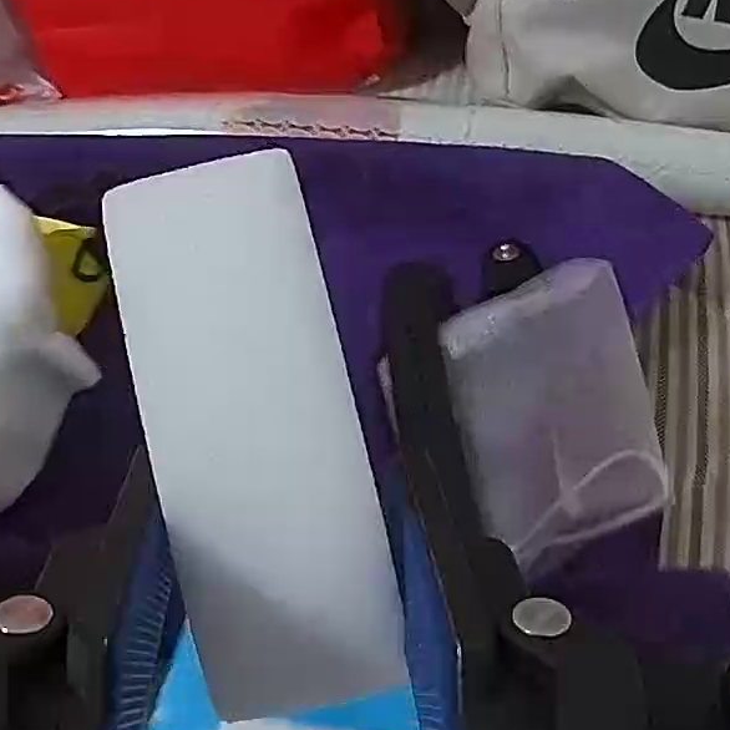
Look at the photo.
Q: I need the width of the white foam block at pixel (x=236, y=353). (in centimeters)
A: I'd put it at 3.1 cm.
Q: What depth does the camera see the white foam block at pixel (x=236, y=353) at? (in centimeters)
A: The white foam block at pixel (x=236, y=353) sits about 11.1 cm away.
